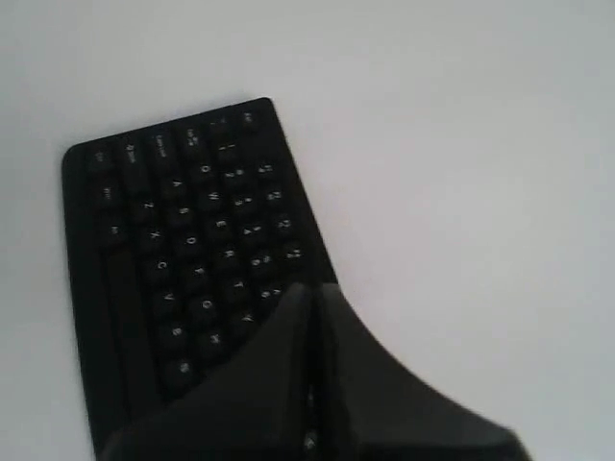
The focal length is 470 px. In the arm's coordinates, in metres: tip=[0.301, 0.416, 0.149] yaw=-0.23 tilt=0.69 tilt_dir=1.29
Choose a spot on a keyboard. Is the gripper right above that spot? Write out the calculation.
Keyboard: at (190, 225)
Going straight down, the gripper lands at: (291, 361)
Offset right in the picture ≈ -0.062 m
Offset up in the picture ≈ 0.075 m
Picture right, in the arm's axes = (cos(yaw), sin(yaw)) = (cos(-0.23), sin(-0.23)) = (0.974, -0.228)
Picture up, in the arm's axes = (-sin(yaw), cos(yaw)) = (0.228, 0.974)
Move = offset right × picture right + offset up × picture up = -0.062 × (0.974, -0.228) + 0.075 × (0.228, 0.974) = (-0.043, 0.087) m
Target = tip + move = (0.301, 0.416) + (-0.043, 0.087) = (0.258, 0.503) m
Distance to move = √((-0.043)² + 0.087²) = 0.097 m
Lined up (within 0.02 m)? 0.097 ≥ 0.02, so no
